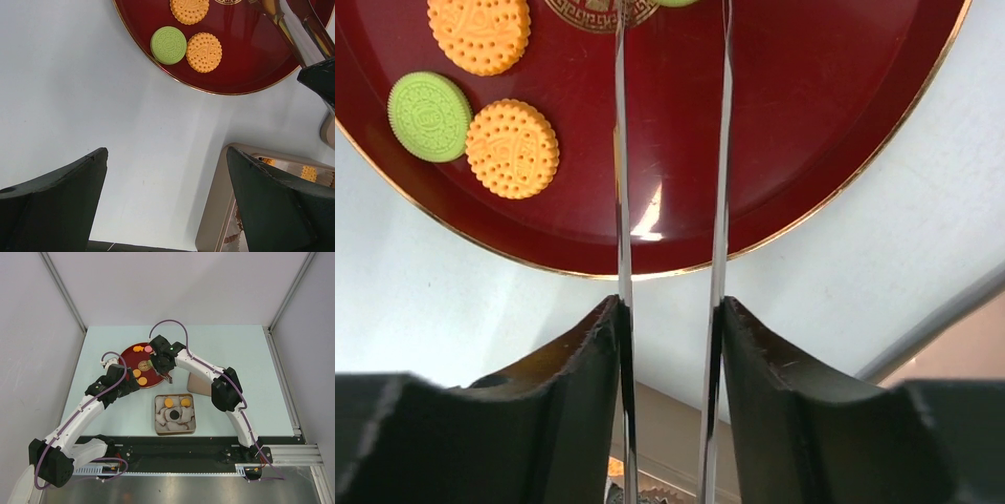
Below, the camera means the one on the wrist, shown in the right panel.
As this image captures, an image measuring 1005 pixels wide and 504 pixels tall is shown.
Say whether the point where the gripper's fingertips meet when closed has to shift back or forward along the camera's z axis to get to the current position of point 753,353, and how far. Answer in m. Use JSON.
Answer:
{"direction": "back", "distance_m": 0.058}

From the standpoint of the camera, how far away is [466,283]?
0.25m

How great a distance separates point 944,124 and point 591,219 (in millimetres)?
181

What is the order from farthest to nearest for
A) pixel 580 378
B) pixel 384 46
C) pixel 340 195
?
pixel 340 195 > pixel 384 46 > pixel 580 378

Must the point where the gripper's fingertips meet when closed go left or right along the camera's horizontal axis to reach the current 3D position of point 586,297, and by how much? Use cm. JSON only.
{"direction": "left", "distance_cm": 5.1}

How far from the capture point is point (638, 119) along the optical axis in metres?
0.20

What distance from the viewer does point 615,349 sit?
9.5 centimetres

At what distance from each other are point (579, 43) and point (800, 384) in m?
0.19

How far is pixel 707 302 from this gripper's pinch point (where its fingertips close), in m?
0.09

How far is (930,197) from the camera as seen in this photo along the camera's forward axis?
20.4 centimetres

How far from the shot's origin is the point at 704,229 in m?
0.21

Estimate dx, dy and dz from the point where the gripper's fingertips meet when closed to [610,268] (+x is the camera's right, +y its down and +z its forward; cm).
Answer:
(-3.2, -1.0, 6.4)

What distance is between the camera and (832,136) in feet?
0.64

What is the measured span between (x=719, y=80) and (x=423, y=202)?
0.528 feet

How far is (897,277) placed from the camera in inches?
8.65

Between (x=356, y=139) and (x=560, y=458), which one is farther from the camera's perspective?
(x=356, y=139)

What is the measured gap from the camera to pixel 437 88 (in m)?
0.20

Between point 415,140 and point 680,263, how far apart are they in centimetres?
15.3

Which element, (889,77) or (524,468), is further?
(889,77)

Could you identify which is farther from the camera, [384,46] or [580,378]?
[384,46]

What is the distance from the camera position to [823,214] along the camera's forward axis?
0.698 feet

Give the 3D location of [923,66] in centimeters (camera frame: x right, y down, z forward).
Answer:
(10.2, -7.7, 16.6)

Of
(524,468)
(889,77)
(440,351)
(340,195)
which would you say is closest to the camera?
(524,468)

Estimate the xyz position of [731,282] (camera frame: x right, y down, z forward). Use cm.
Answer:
(3.2, 1.5, 23.1)

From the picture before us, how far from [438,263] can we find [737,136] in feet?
0.63

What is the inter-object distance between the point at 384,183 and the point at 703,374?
0.722 feet

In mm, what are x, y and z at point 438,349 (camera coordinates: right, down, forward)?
(-157, 63, 270)
